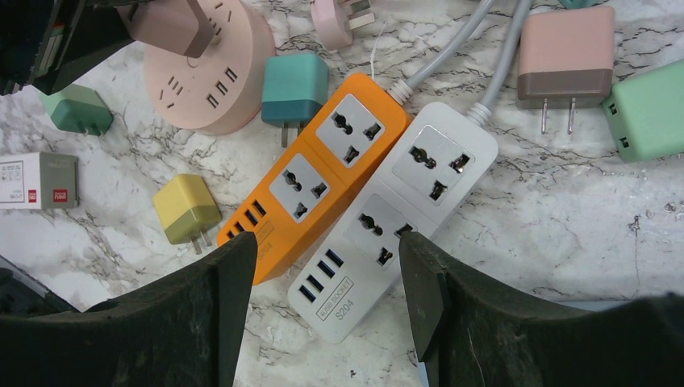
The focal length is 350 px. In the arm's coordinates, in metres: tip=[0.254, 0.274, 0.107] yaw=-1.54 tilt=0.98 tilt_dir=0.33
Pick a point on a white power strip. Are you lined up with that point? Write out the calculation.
White power strip: at (395, 210)
Going straight down, the gripper lands at: (374, 230)
Error right in the picture ≈ 0.013 m
Error up in the picture ≈ 0.012 m
Picture right, in the arm's axes = (cos(yaw), sin(yaw)) = (cos(-1.54), sin(-1.54)) = (0.031, -1.000)
Picture up, in the arm's axes = (-sin(yaw), cos(yaw)) = (1.000, 0.031)
Move = error right × picture right + error up × picture up = 0.013 × (0.031, -1.000) + 0.012 × (1.000, 0.031) = (0.012, -0.013) m
Target = tip + move = (0.254, 0.274) + (0.012, -0.013) = (0.266, 0.261) m
Length of the move = √(0.012² + (-0.013)²) = 0.018 m
Lined up (within 0.02 m)? 0.018 < 0.02, so yes
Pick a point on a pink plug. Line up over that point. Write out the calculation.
Pink plug: at (165, 24)
Going straight down, the gripper lands at: (374, 230)
Error right in the picture ≈ -0.108 m
Error up in the picture ≈ 0.120 m
Picture right, in the arm's axes = (cos(yaw), sin(yaw)) = (cos(-1.54), sin(-1.54)) = (0.031, -1.000)
Picture up, in the arm's axes = (-sin(yaw), cos(yaw)) = (1.000, 0.031)
Move = error right × picture right + error up × picture up = -0.108 × (0.031, -1.000) + 0.120 × (1.000, 0.031) = (0.117, 0.112) m
Target = tip + move = (0.254, 0.274) + (0.117, 0.112) = (0.371, 0.386) m
Length of the move = √(0.117² + 0.112²) = 0.162 m
Already lined up (within 0.02 m)? 0.162 ≥ 0.02, so no
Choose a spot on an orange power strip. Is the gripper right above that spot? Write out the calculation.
Orange power strip: at (314, 173)
Going straight down, the gripper lands at: (374, 230)
Error right in the picture ≈ -0.038 m
Error up in the picture ≈ 0.035 m
Picture right, in the arm's axes = (cos(yaw), sin(yaw)) = (cos(-1.54), sin(-1.54)) = (0.031, -1.000)
Picture up, in the arm's axes = (-sin(yaw), cos(yaw)) = (1.000, 0.031)
Move = error right × picture right + error up × picture up = -0.038 × (0.031, -1.000) + 0.035 × (1.000, 0.031) = (0.034, 0.039) m
Target = tip + move = (0.254, 0.274) + (0.034, 0.039) = (0.288, 0.313) m
Length of the move = √(0.034² + 0.039²) = 0.052 m
Lined up (within 0.02 m)? 0.052 ≥ 0.02, so no
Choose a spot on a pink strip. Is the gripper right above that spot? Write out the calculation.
Pink strip: at (206, 81)
Going straight down, the gripper lands at: (374, 230)
Error right in the picture ≈ -0.127 m
Error up in the picture ≈ 0.107 m
Picture right, in the arm's axes = (cos(yaw), sin(yaw)) = (cos(-1.54), sin(-1.54)) = (0.031, -1.000)
Picture up, in the arm's axes = (-sin(yaw), cos(yaw)) = (1.000, 0.031)
Move = error right × picture right + error up × picture up = -0.127 × (0.031, -1.000) + 0.107 × (1.000, 0.031) = (0.103, 0.130) m
Target = tip + move = (0.254, 0.274) + (0.103, 0.130) = (0.357, 0.404) m
Length of the move = √(0.103² + 0.130²) = 0.166 m
Lined up (within 0.02 m)? 0.166 ≥ 0.02, so no
